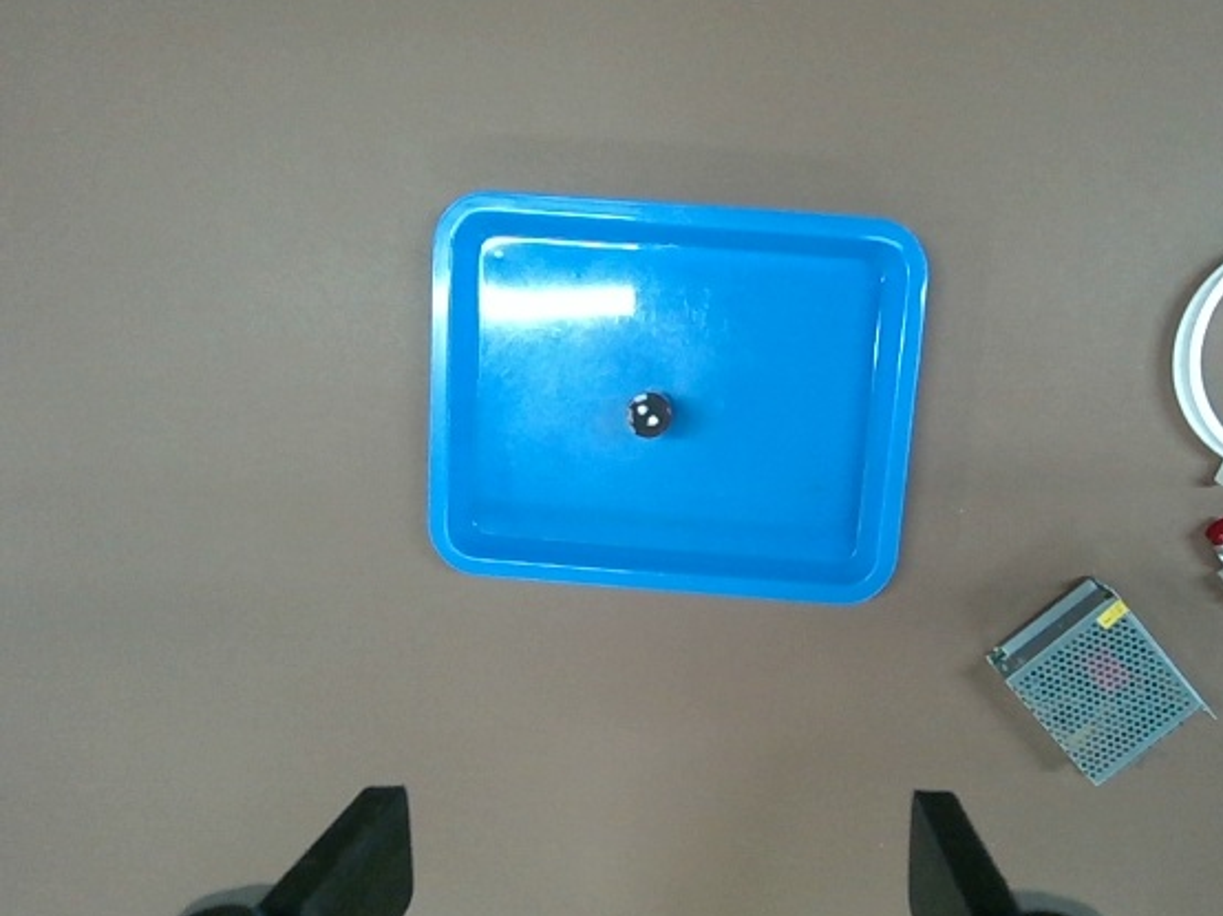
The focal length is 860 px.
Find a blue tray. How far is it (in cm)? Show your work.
Pixel: (762, 327)
Edge pixels: (430, 378), (910, 415)
Size in pixels = √((910 - 430)² + (415 - 378)²) = 481 px
Actual size ≈ 33.2 cm
Depth = focal length × actual size / size in pixels = 860 × 33.2 / 481 = 59.4 cm
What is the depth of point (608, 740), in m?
0.666
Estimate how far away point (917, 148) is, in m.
0.585
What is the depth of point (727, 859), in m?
0.683
